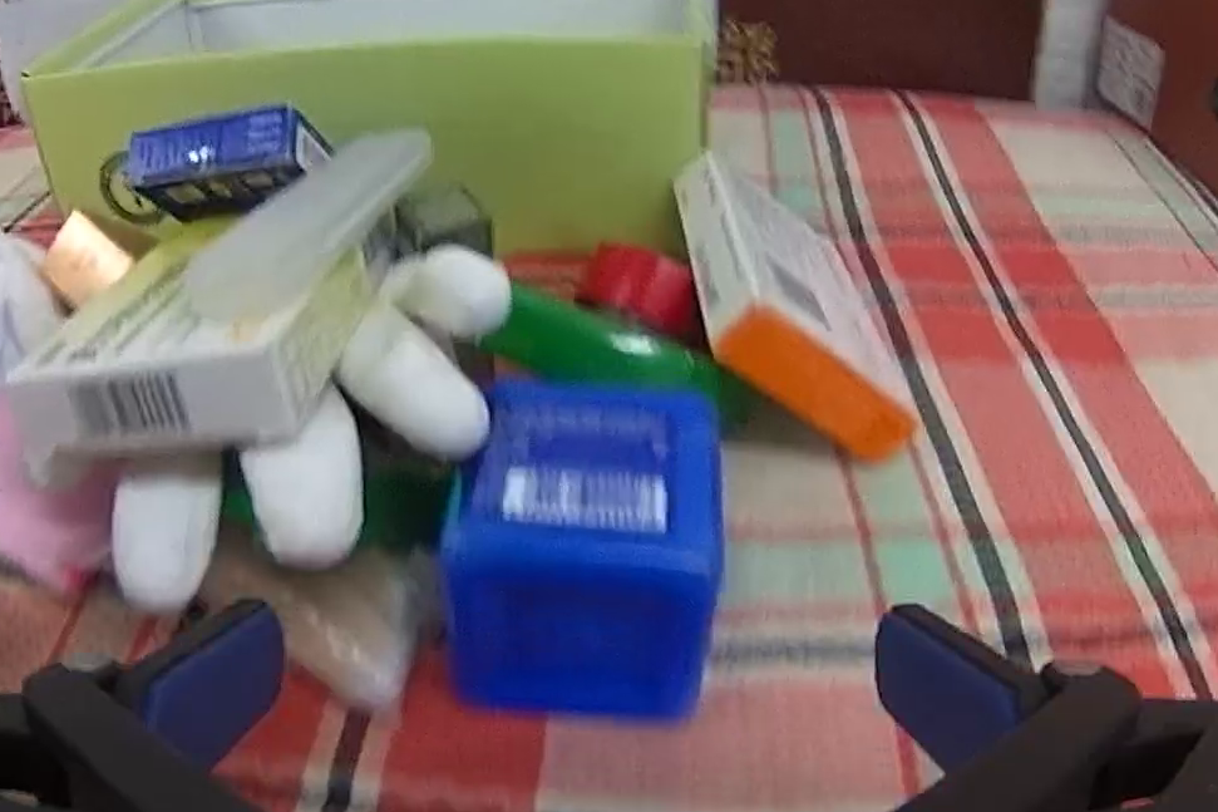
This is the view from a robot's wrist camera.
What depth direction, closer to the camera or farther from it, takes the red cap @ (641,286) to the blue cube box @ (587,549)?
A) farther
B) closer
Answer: B
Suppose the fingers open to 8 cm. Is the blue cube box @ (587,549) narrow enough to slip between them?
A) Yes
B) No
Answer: A
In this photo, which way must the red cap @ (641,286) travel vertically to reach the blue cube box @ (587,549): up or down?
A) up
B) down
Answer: B
